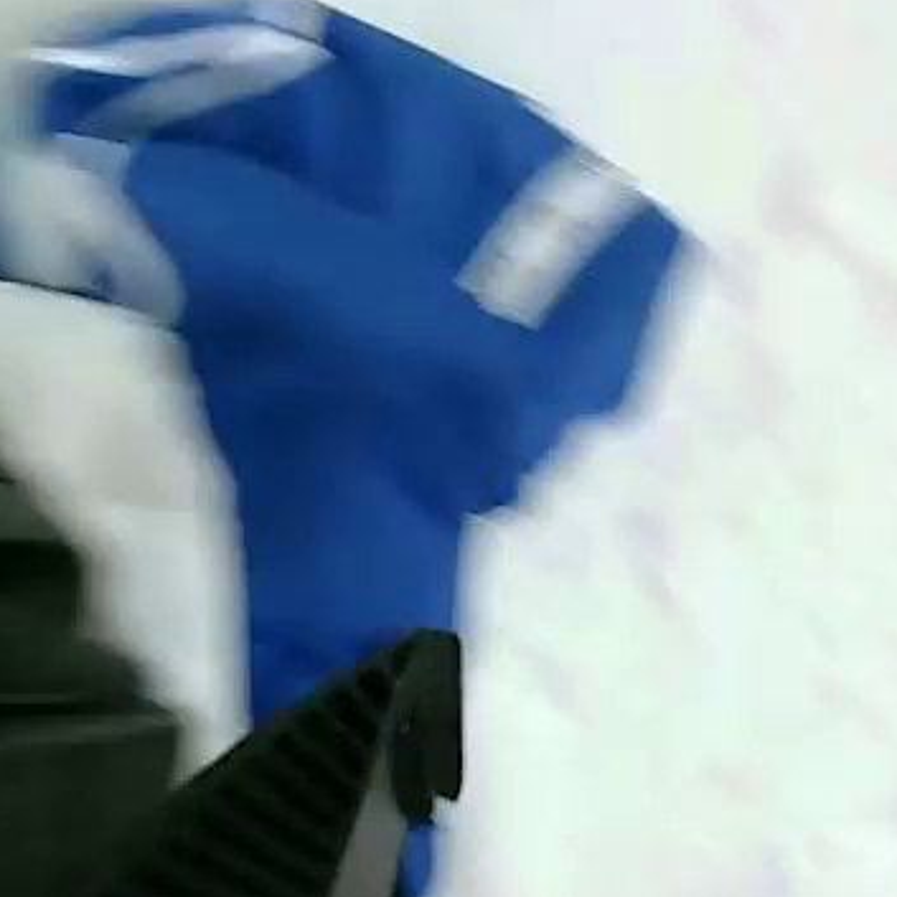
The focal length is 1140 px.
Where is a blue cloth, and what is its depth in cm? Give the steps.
Location: (255, 168)
Endpoints: (187, 9), (489, 509)
Apparent span = sqrt((489 - 187)**2 + (509 - 9)**2) = 584 px
True span ~ 10.5 cm
Depth = focal length * true span / apparent span = 1140 * 10.5 / 584 = 20.5 cm
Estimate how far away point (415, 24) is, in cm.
22.7
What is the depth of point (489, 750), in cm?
26.0
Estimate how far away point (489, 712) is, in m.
0.258
